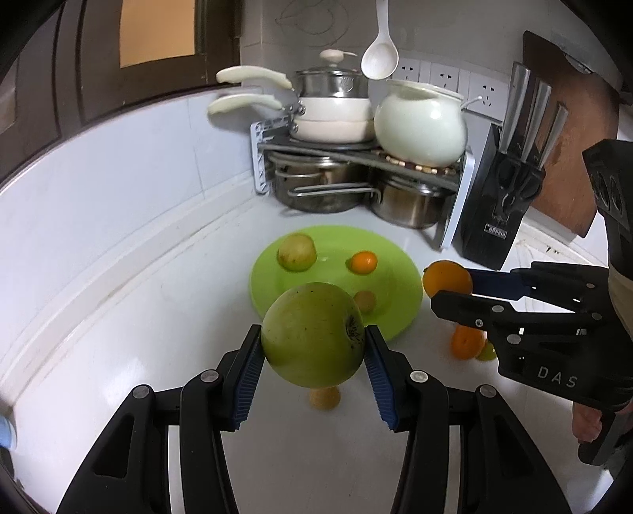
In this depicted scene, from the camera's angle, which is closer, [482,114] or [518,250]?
[482,114]

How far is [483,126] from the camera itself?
35.0cm

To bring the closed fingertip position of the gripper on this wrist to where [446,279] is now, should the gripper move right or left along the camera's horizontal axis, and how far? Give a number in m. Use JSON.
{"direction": "right", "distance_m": 0.086}

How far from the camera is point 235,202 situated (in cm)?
47.7

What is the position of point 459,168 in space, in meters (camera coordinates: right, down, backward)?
(0.247, -0.168, -0.333)

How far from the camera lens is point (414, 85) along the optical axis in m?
0.238

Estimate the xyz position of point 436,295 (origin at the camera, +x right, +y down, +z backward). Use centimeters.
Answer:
(7.6, 1.7, -13.8)

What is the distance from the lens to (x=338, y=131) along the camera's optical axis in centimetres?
36.5

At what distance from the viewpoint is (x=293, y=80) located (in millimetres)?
354

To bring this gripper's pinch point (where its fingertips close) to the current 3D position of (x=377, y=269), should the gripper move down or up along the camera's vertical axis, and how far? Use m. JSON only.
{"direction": "up", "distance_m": 0.032}

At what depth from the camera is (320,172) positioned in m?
0.393

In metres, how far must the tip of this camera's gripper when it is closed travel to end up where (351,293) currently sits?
0.179

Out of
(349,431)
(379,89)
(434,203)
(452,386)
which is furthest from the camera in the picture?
(379,89)

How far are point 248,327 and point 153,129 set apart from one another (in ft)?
1.091

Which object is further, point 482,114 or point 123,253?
point 482,114

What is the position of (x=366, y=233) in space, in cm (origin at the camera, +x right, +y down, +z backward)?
(8.3, -5.5, -37.8)

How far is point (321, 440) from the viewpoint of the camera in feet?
0.579

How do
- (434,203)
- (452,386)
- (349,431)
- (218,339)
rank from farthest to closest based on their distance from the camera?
1. (434,203)
2. (218,339)
3. (452,386)
4. (349,431)

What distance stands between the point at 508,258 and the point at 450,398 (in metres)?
0.463

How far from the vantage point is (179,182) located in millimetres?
360

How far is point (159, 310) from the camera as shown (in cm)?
28.0

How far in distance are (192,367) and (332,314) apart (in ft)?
0.688

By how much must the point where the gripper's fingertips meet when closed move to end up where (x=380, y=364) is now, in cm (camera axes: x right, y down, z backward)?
(2.6, 0.2, 4.5)

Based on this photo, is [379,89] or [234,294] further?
[379,89]

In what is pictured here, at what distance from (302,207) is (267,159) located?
0.140 m

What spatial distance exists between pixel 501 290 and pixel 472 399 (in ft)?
0.347

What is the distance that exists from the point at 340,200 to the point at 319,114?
166 millimetres
